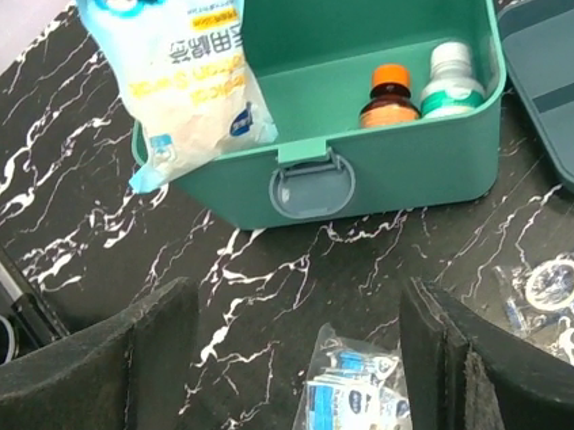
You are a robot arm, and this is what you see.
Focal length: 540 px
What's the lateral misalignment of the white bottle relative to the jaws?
Right 3.8 inches.
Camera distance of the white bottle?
Approx. 14.0 inches.
